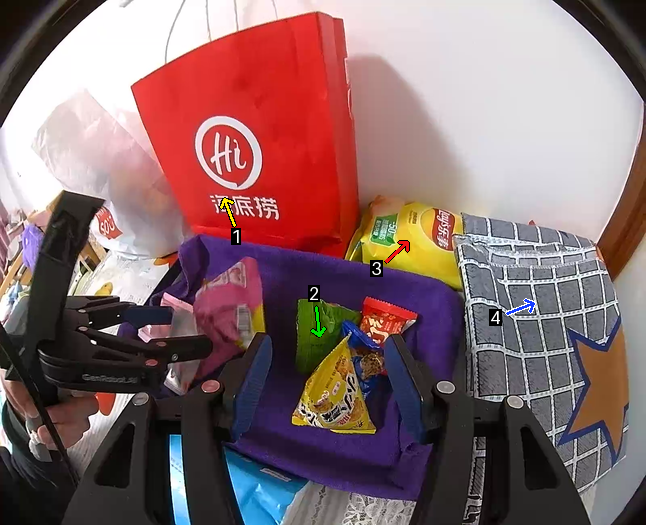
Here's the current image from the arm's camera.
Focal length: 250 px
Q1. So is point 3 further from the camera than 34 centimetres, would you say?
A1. No.

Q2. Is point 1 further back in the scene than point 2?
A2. Yes.

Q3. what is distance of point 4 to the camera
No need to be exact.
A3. 20 centimetres.

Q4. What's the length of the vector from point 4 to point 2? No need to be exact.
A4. 24 centimetres.

